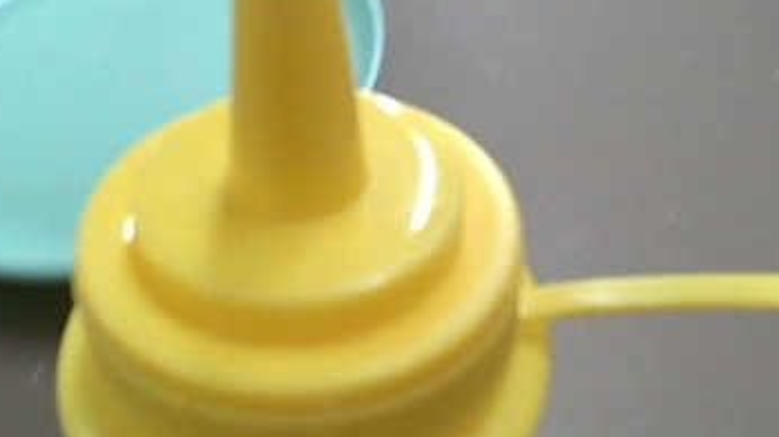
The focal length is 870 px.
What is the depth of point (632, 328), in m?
0.271
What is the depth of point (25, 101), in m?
0.321
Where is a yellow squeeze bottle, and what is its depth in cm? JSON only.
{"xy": [302, 371], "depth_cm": 6.8}
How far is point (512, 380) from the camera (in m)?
0.084
